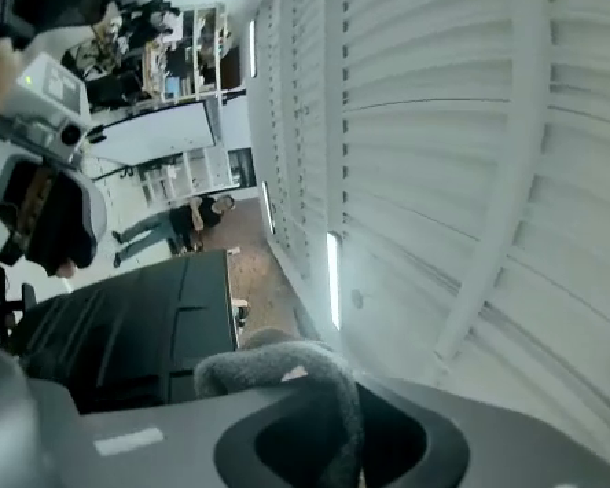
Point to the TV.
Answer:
[129, 322]

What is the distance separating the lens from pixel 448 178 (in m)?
1.016

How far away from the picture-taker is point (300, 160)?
3318 mm

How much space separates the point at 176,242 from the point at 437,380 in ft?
18.560

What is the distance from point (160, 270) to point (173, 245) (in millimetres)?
5113

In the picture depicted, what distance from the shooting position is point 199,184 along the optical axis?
14.410 feet

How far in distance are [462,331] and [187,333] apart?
137.8 cm

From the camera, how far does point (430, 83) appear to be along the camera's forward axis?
3.133ft

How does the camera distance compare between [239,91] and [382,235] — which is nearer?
[382,235]

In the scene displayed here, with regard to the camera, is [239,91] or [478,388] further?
[239,91]

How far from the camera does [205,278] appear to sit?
0.517 metres

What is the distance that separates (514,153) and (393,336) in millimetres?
1850

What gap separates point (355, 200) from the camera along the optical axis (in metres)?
2.056

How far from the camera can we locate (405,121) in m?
1.225

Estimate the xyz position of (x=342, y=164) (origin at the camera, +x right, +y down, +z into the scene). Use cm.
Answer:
(37.3, -84.4, 211.2)

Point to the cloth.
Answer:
(345,418)

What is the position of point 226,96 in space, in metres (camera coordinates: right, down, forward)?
(-1.854, -3.249, 4.213)

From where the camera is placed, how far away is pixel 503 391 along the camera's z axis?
730 mm

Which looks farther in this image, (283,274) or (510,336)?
(283,274)
